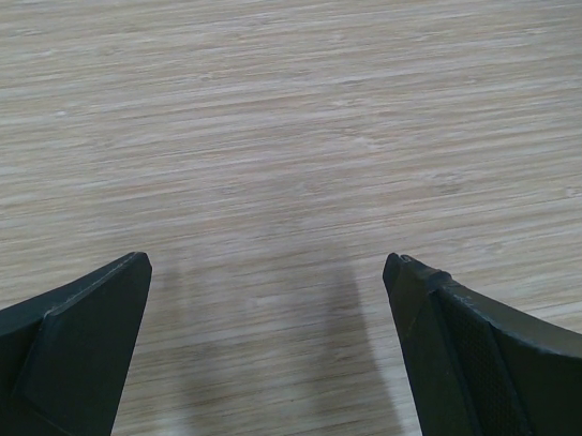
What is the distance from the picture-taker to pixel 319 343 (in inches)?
6.88

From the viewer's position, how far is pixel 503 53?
0.805 feet

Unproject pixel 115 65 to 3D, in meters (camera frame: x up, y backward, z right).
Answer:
(0.082, -0.221, -0.095)

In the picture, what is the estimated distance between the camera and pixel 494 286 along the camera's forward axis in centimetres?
19.0

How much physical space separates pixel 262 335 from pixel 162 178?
8.7 centimetres

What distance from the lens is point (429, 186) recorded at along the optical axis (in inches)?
8.15

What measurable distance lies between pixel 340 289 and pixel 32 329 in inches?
5.00

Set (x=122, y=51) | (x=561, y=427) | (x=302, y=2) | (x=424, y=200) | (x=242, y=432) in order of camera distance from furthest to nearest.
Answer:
(x=302, y=2) > (x=122, y=51) > (x=424, y=200) > (x=242, y=432) > (x=561, y=427)

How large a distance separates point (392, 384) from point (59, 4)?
0.267 m

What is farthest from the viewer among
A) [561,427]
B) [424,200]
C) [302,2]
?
[302,2]

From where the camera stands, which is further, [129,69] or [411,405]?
[129,69]

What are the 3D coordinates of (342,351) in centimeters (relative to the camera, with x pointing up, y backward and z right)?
(-5.5, -17.4, 2.1)

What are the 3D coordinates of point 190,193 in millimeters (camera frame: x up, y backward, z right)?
(12, -196, -47)

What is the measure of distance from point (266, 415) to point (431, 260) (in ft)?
0.320

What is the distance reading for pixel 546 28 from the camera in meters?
0.256

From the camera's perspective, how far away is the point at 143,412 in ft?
0.522

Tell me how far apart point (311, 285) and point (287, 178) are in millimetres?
53

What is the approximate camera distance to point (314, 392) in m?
0.167

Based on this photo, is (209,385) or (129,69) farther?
(129,69)

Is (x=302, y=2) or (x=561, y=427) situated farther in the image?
(x=302, y=2)

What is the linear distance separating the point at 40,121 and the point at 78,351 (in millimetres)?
154

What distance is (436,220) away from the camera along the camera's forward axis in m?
0.200

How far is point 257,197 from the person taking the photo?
0.198 metres
